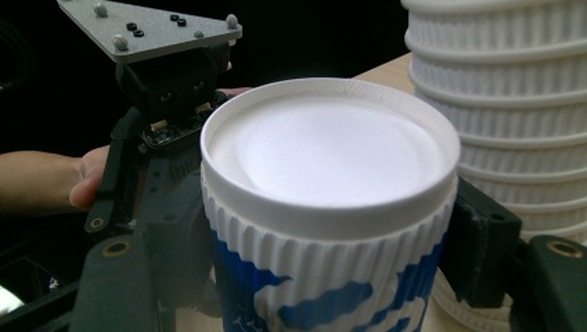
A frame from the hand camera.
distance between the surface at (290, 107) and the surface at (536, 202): 9.9 centimeters
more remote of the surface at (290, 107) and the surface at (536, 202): the surface at (536, 202)
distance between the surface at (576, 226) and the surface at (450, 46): 8.8 centimeters
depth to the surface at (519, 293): 7.0 centimeters
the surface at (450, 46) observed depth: 9.6 centimeters
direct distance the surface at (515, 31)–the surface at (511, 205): 6.4 centimeters
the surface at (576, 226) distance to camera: 11.6 centimeters
